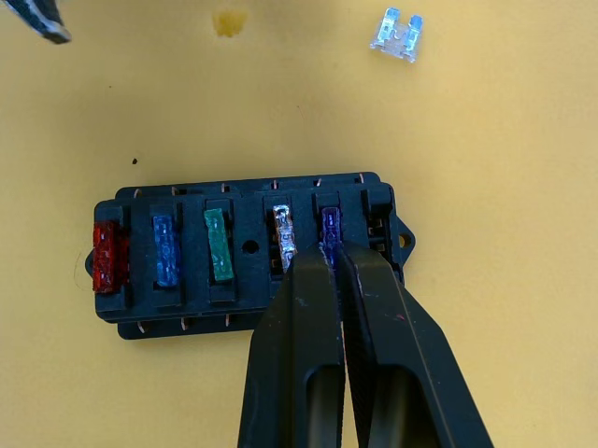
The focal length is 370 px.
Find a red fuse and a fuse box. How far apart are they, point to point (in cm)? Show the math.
Red fuse: at (110, 242), depth ≈ 10.2 cm
Fuse box: at (190, 259), depth ≈ 10.8 cm
Difference across the image ≈ 2.2 cm
Depth difference = 10.8 − 10.2 = 0.6 cm
Total distance = √(difference across the image² + depth difference²) = √(2.2² + 0.6²) = 2.3 cm
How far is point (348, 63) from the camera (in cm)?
14.4
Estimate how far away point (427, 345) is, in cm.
6.2
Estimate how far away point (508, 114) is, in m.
0.14
